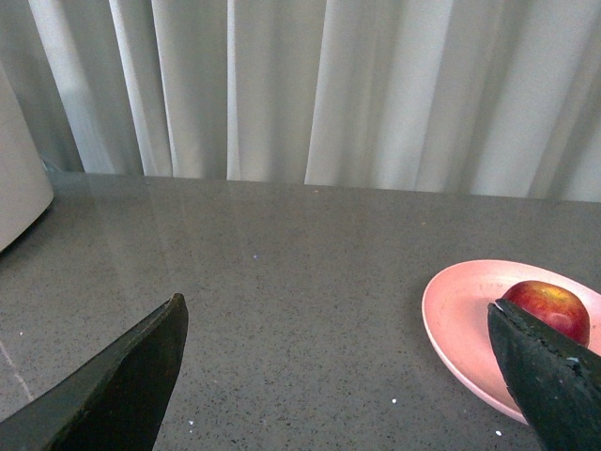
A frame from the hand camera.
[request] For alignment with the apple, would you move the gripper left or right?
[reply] right
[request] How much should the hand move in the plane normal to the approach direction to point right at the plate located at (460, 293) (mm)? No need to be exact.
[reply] right by 188, down by 225
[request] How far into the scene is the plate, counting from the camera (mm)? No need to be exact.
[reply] 456
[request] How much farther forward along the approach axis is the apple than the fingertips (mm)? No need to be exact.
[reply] 188
